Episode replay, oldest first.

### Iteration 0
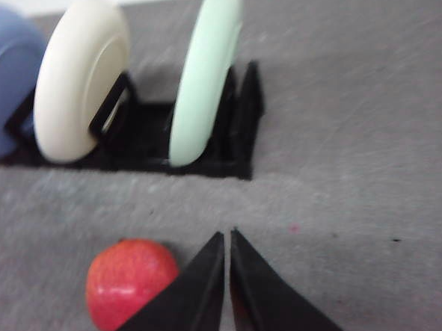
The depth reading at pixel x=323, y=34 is 52.9 cm.

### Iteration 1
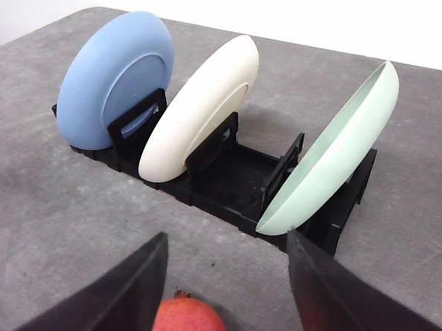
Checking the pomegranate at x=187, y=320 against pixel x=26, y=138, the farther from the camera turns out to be pixel x=26, y=138.
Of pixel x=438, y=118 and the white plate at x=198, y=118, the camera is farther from pixel x=438, y=118.
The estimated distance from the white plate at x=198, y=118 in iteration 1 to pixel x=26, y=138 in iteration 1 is 36.9 cm.
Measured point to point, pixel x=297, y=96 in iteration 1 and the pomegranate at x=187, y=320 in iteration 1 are 44.4 cm apart.
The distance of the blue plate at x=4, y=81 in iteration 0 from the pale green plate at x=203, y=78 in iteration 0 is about 28.3 cm.
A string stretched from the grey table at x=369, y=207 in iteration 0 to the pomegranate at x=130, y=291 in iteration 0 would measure 23.5 cm.
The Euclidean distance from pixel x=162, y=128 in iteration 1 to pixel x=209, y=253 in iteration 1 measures 15.2 cm.
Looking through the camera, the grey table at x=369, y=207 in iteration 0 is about 33.5 cm away.
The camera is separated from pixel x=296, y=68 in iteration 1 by 66.4 cm.
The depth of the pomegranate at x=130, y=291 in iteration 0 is 26.0 cm.
